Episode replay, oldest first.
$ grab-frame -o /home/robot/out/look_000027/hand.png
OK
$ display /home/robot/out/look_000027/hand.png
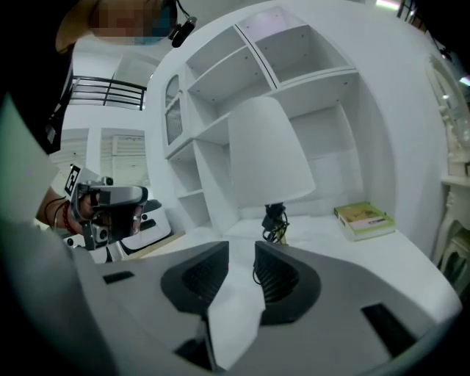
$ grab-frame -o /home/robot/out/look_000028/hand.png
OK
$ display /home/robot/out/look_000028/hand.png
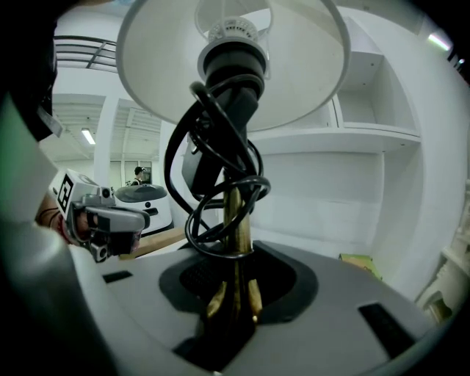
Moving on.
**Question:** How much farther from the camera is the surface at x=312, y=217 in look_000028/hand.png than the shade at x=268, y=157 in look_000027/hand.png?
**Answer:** 30.7 centimeters

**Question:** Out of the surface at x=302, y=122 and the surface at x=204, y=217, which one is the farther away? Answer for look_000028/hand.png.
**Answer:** the surface at x=204, y=217

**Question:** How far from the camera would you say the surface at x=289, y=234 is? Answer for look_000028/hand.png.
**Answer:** approximately 51.6 centimeters

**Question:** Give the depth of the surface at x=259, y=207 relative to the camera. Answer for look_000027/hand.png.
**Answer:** approximately 61.5 centimeters

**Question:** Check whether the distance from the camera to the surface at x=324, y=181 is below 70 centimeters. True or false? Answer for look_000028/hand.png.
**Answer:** true

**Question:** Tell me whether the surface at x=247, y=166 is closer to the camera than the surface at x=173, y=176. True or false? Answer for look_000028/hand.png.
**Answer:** true

